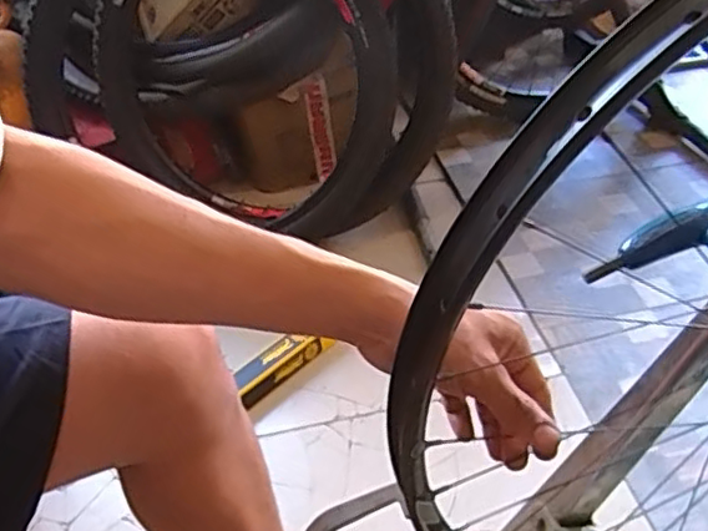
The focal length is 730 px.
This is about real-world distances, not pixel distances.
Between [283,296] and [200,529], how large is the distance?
0.307m

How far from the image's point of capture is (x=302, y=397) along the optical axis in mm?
1136

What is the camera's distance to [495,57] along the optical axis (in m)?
2.033

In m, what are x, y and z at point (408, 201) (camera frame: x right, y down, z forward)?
(0.113, -0.133, 1.520)

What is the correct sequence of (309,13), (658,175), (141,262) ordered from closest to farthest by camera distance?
(141,262)
(309,13)
(658,175)

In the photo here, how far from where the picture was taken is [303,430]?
107.9 cm

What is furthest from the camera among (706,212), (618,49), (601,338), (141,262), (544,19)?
(544,19)

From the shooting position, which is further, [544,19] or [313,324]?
[544,19]

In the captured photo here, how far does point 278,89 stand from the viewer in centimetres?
140.5

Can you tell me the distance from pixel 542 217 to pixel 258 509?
38.99 inches

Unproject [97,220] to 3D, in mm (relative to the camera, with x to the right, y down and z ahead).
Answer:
(-136, -24, 393)

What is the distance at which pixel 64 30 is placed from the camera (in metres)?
1.408

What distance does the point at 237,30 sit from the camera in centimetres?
139.8

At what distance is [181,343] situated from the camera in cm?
53.9

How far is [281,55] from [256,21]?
79 millimetres

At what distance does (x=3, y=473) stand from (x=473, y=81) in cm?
139.4

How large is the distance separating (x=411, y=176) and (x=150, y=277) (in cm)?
114.3

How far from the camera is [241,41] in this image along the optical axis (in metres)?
1.402

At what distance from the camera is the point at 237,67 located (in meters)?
1.403

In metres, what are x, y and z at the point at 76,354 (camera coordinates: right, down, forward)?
(-0.188, 0.061, 0.502)

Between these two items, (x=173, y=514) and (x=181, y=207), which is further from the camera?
(x=173, y=514)

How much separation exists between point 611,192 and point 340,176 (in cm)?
56.9

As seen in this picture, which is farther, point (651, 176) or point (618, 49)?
point (651, 176)
